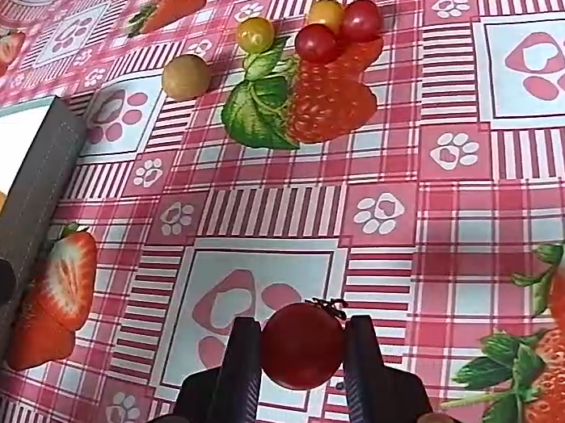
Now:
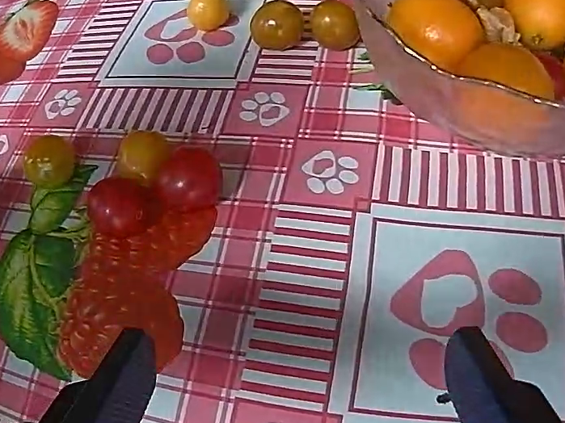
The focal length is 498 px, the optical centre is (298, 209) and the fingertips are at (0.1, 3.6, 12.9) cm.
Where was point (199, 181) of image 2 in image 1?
[370, 18]
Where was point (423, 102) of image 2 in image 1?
out of view
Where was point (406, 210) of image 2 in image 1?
[502, 17]
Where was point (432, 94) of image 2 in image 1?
out of view
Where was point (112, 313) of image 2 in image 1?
[324, 104]
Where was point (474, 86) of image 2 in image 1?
out of view
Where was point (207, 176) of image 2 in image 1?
[374, 15]
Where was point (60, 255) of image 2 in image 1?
[276, 85]
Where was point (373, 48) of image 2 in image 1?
out of view
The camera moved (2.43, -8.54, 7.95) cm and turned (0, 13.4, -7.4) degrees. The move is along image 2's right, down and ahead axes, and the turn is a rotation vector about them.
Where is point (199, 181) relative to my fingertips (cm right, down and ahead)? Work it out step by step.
In image 1: (370, 18)
Lens distortion: too large to triangulate
Estimated depth ≈ 15.5 cm
Right of the camera = (x - centre x) * depth / focal length = (199 - 298) * 15.5 / 498 = -3.1 cm
Down from the camera = (y - centre y) * depth / focal length = (181 - 209) * 15.5 / 498 = -0.9 cm
Offset = (right, down, depth) - fingertips = (-3.1, -0.9, 15.5) - (0.1, 3.6, 12.9) = (-3.2, -4.5, 2.6) cm
Between the fingers? no
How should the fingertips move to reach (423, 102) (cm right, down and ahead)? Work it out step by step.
In image 1: out of view, so can't triangulate
Estimated depth ≈ 14.9 cm
Right of the camera ≈ 3.9 cm
Down from the camera ≈ -3.3 cm
Offset = (right, down, depth) - fingertips = (3.9, -3.3, 14.9) - (0.1, 3.6, 12.9) = (3.8, -6.9, 2.0) cm
Between the fingers? no
